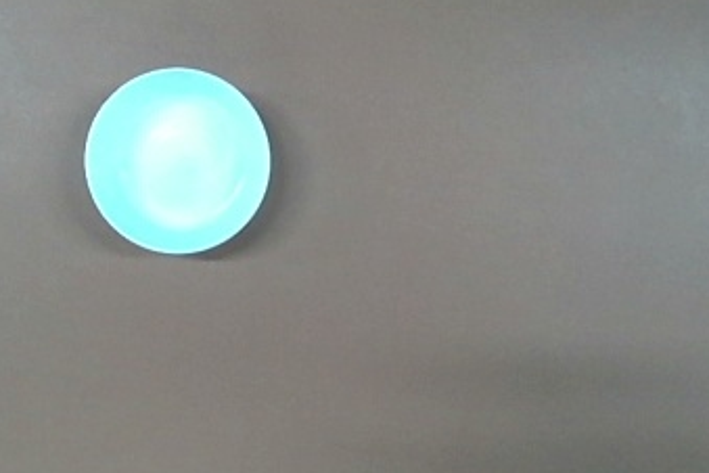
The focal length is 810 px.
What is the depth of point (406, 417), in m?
0.566
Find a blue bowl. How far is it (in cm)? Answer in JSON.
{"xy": [178, 145], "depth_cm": 55.4}
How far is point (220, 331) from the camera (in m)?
0.565
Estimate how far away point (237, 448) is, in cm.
56.8
